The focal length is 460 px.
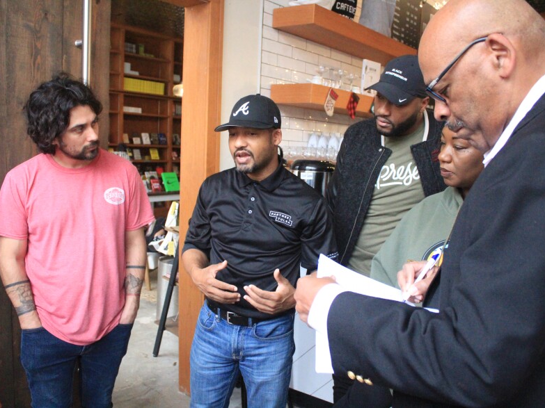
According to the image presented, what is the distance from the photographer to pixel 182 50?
965 cm

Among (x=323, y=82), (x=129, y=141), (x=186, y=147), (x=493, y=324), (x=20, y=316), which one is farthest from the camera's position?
(x=129, y=141)

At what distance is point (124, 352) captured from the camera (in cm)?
220

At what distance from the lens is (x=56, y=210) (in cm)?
191

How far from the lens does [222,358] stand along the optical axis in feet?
6.73

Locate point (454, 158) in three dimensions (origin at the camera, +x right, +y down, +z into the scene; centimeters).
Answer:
(66, -16, 165)

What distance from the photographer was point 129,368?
3.70 m

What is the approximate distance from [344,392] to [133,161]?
7019 millimetres

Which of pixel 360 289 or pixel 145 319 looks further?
pixel 145 319

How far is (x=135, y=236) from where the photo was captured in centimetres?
223

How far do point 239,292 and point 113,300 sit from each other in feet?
1.92

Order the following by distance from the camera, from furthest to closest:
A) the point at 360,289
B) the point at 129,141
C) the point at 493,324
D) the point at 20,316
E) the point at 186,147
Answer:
the point at 129,141 > the point at 186,147 > the point at 20,316 > the point at 360,289 > the point at 493,324

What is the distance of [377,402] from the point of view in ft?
6.29

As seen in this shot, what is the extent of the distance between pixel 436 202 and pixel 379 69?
9.94 feet

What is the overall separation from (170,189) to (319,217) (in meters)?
6.05

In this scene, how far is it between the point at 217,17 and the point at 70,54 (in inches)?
42.3

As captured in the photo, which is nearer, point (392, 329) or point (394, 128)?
point (392, 329)

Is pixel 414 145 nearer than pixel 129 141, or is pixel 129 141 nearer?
pixel 414 145

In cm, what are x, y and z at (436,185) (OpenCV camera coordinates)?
(75, -8, 209)

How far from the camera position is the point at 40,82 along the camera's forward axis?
7.23ft

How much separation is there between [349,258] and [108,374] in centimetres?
131

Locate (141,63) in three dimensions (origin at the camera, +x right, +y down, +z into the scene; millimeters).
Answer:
(-2572, -2764, 8928)

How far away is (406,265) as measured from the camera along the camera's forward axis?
52.9 inches
